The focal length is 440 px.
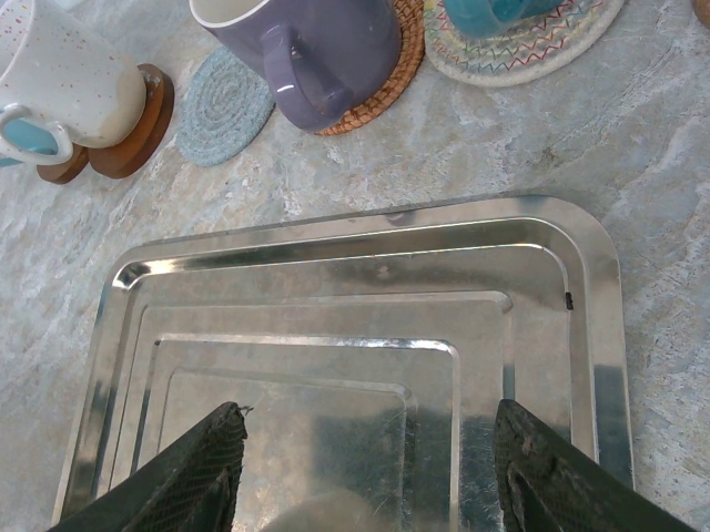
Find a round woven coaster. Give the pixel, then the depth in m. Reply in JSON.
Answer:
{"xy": [225, 105], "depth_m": 0.325}

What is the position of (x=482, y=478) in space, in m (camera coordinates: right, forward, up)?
(0.051, 0.179, -0.088)

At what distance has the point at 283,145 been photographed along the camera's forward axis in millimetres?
291

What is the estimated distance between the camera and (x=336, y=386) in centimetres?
22.4

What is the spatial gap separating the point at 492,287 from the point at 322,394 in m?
0.10

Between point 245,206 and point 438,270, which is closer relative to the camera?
point 438,270

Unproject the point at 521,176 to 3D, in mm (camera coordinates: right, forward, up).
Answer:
(77, 204, 42)

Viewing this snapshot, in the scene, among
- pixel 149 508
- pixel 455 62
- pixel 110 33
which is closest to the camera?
pixel 149 508

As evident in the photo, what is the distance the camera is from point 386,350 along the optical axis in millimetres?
215

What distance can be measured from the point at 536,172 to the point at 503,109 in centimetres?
4.0

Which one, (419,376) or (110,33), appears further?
(110,33)

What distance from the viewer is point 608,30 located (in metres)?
0.20

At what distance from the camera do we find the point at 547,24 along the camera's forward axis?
208mm

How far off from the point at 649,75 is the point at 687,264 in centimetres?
8.5

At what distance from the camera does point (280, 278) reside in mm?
262

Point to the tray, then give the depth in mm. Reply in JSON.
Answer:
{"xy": [333, 277], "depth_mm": 242}

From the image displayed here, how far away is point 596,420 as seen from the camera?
0.526 ft

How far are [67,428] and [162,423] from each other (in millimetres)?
115

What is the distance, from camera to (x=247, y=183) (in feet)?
0.98
